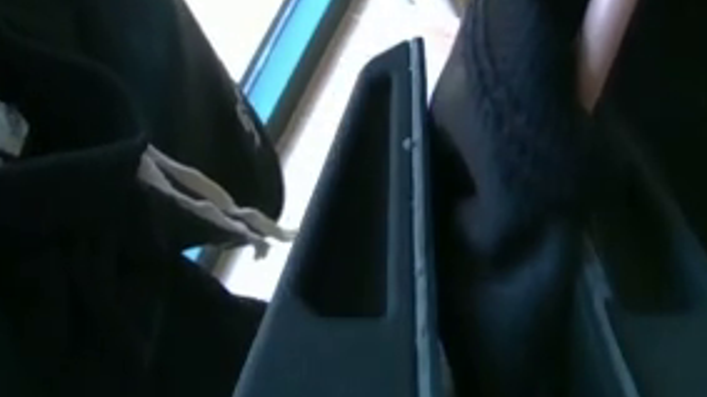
Q: I need to know which is nearer the camera, the spot at (1, 298) or the spot at (323, 118).
A: Looks like the spot at (1, 298).
Q: Roughly how far is the spot at (41, 176) from the spot at (73, 88) in the actual scene? I need it in inches.
A: Straight line: 4.2 inches.
Q: Okay, the spot at (73, 88) versus the spot at (41, 176): which one's closer to the camera?
A: Going with the spot at (41, 176).
Q: How far into the scene is the spot at (33, 263), counting from the camera? I need it in inches.
A: It's about 12.1 inches away.
Q: For this image, determine the depth of the spot at (33, 63). I need it in inches.
A: Close to 15.3 inches.
Q: Work out how far the spot at (13, 313) is from the camera's viewpoint. I need it in inches.
A: The spot at (13, 313) sits about 11.9 inches away.
Q: Give an estimate of the distance between the spot at (13, 313) and the spot at (323, 118). I need it in inches.
A: Somewhere around 48.5 inches.
